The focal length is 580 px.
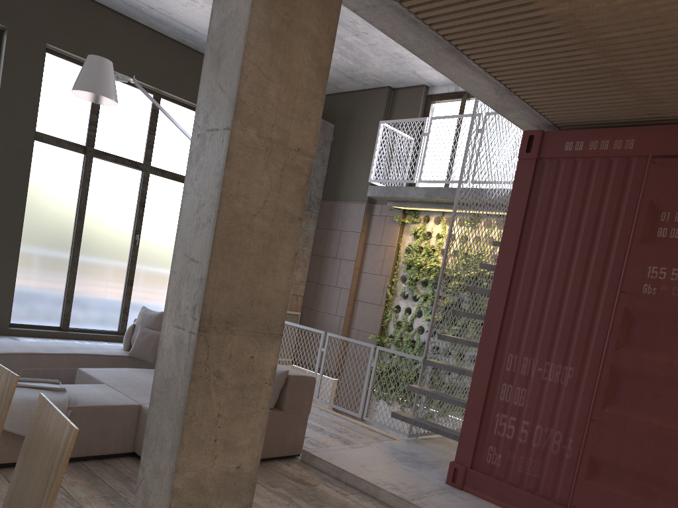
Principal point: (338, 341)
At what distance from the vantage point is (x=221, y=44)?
2740 millimetres

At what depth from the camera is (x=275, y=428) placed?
5107 millimetres

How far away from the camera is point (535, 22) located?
10.4 feet

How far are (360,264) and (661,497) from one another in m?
6.92

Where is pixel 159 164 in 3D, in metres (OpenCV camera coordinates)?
(-3.11, -3.06, 10.03)

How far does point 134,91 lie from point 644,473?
9202 mm

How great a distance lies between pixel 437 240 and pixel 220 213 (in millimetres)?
7021

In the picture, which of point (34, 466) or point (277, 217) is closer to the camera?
point (34, 466)

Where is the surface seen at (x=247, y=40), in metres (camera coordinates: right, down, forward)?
(-0.41, -1.36, 2.61)

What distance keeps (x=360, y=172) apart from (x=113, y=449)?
717cm

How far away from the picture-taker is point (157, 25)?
30.0 ft

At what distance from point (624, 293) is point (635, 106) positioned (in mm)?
1301

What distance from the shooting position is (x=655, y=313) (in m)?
4.08

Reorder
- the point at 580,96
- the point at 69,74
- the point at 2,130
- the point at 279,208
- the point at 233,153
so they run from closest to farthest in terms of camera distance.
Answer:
the point at 233,153 → the point at 279,208 → the point at 580,96 → the point at 2,130 → the point at 69,74

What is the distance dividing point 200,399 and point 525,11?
8.72 feet

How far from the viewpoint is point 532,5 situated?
3005 mm

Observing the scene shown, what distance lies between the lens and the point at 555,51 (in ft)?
11.5

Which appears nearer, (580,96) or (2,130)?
(580,96)

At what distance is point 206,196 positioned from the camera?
275 centimetres

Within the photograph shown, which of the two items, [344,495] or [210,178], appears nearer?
[210,178]

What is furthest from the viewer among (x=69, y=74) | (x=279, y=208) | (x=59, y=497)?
(x=69, y=74)

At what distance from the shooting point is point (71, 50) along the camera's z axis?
28.0 ft

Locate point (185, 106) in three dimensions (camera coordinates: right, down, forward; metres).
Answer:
(-2.67, -4.10, 10.13)
